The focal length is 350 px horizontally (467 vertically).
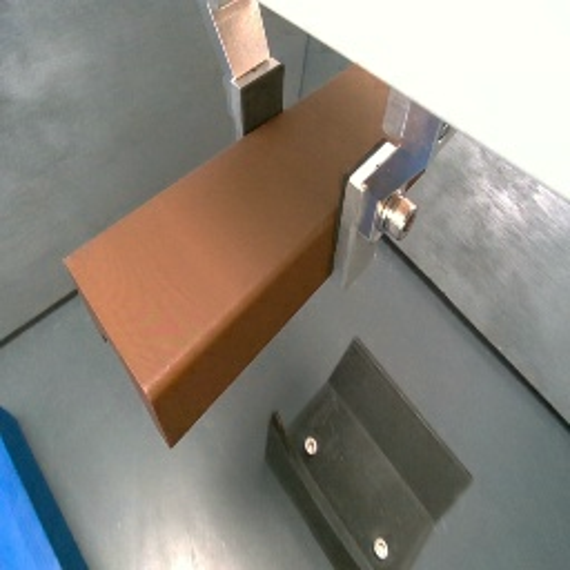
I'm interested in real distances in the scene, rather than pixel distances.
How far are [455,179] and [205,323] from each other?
352 mm

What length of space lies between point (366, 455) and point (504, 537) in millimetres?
118

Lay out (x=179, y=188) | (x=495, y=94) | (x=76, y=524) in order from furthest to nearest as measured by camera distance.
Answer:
(x=76, y=524) → (x=179, y=188) → (x=495, y=94)

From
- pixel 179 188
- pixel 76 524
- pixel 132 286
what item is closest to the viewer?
pixel 132 286

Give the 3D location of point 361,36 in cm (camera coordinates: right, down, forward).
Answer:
(1.9, -4.3, 7.9)

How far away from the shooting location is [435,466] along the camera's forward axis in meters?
0.272

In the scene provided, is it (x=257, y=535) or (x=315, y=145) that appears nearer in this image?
(x=315, y=145)

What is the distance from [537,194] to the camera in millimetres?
333

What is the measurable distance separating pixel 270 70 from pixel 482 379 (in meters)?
0.313

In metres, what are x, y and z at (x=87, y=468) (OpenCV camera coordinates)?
(-0.152, 0.109, 0.276)

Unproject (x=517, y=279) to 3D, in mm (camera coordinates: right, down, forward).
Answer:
(234, -6, 338)

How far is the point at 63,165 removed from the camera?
12.69 inches

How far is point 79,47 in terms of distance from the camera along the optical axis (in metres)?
0.321

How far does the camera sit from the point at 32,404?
295 millimetres

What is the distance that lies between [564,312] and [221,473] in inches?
12.94

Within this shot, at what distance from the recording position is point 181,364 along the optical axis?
9.2 cm

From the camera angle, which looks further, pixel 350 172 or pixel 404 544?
pixel 404 544

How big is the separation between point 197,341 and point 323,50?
0.430 m

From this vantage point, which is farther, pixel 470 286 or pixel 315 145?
pixel 470 286

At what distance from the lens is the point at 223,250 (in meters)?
0.112

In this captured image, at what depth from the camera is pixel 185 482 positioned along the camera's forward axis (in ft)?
0.912

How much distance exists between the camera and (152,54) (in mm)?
355

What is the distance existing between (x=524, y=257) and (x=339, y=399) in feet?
0.689
